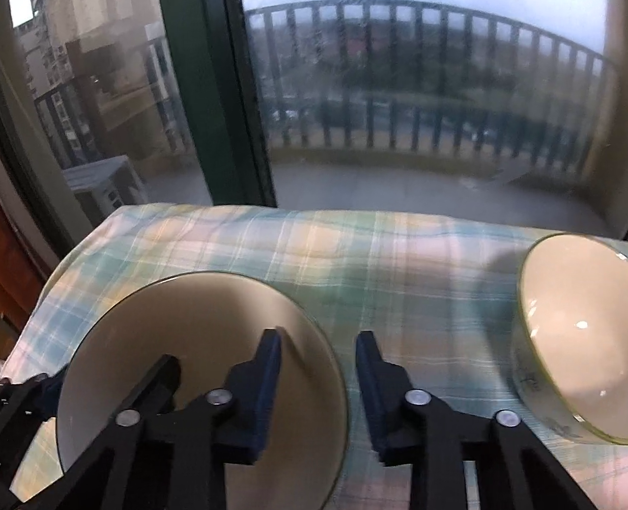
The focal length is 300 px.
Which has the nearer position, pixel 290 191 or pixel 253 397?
pixel 253 397

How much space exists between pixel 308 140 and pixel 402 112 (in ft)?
0.478

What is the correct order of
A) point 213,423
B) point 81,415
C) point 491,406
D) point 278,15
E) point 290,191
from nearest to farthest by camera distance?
point 213,423 < point 81,415 < point 491,406 < point 278,15 < point 290,191

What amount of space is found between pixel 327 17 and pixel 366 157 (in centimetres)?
21.5

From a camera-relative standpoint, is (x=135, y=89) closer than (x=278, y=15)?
No

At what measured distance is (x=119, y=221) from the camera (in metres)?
0.291

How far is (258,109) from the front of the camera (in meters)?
0.408

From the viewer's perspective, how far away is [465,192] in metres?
0.427

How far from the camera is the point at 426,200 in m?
0.457

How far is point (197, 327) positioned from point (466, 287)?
174 millimetres

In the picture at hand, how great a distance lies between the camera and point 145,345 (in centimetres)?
12.6

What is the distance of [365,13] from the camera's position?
0.278 metres

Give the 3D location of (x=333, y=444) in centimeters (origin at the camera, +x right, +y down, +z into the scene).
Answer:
(0.6, 6.1, 8.3)

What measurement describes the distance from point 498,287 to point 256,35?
1.334 feet

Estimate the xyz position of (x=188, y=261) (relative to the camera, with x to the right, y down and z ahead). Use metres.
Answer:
(-0.104, 0.005, 0.237)

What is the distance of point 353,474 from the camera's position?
0.120 metres

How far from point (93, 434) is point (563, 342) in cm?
25.9

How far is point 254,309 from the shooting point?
129mm

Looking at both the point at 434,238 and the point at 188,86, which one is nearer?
the point at 434,238

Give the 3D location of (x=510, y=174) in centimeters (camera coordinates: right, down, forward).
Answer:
(29.9, -12.5, 38.0)

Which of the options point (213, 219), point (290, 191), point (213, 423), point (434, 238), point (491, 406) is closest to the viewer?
point (213, 423)

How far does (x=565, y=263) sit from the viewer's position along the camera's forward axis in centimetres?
13.1

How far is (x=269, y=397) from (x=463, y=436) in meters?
0.057
